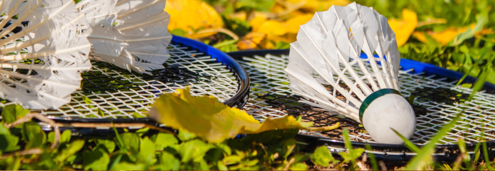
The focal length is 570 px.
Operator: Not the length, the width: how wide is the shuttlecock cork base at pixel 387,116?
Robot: Roughly 2.5 centimeters.
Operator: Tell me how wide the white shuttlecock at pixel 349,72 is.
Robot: Roughly 5.9 centimeters.
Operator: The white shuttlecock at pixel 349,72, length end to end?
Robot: Roughly 8.4 centimeters.
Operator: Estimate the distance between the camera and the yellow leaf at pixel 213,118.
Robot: Roughly 27.2 centimeters.
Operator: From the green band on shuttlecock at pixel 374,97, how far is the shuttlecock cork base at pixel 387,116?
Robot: Roughly 1.4 centimeters.
